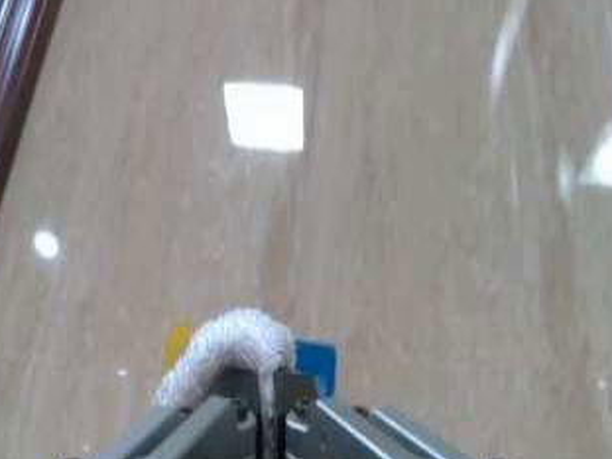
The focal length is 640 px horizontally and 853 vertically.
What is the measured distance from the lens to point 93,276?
1.524 feet

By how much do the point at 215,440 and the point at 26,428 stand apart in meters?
0.317

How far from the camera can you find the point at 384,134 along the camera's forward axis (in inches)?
20.25

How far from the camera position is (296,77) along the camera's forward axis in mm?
535

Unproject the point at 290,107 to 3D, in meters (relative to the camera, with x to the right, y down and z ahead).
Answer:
(-0.015, -0.076, 0.524)

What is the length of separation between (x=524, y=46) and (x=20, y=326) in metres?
0.439

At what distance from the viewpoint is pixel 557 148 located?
0.511 metres

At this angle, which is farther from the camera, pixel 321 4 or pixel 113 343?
pixel 321 4

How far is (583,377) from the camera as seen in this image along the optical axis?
0.443 m

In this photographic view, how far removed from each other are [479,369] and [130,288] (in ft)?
0.814

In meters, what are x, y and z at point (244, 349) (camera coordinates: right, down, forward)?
(-0.020, 0.029, 0.202)

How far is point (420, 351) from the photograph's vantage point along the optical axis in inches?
17.62

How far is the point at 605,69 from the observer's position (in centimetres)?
53.9

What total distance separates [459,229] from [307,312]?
0.403 ft

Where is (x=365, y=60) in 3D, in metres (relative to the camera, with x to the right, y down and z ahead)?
(0.048, -0.108, 0.543)

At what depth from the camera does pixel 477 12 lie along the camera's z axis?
56.3 centimetres

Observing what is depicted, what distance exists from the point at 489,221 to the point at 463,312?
60 mm

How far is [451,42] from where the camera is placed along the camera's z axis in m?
0.550

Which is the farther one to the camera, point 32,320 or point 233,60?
point 233,60

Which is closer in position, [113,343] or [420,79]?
[113,343]

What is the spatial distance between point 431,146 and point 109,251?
25.9 cm
